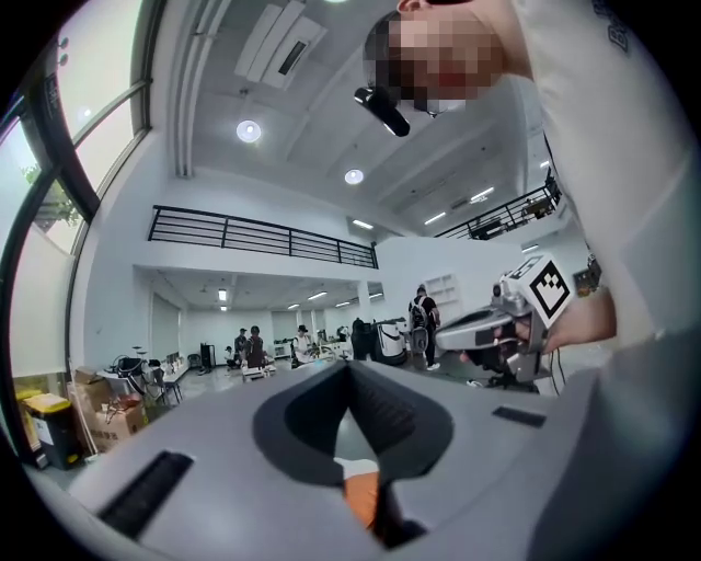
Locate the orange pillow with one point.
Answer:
[362,496]

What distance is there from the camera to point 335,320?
8.028 metres

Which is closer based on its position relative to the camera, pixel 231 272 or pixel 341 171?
pixel 231 272

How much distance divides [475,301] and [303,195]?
5290 millimetres

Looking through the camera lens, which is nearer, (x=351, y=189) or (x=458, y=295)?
(x=458, y=295)

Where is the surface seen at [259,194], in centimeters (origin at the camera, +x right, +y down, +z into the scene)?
(-226.7, -219.9, 362.1)

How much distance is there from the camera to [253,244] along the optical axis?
3.307 metres

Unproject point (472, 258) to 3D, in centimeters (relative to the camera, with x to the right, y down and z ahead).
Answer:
(295.8, -54.3, 337.1)

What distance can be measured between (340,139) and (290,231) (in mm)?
3073

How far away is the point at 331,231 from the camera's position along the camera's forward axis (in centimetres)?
494.9

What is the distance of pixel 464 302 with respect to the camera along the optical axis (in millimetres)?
3392

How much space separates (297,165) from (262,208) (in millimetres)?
2098

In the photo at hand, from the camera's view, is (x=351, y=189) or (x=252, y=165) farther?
(x=351, y=189)

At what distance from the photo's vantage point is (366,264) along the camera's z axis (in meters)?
5.748

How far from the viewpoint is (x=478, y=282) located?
127.84 inches

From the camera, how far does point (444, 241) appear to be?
3.880 meters

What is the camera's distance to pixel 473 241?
338.1cm

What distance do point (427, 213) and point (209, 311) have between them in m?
10.969
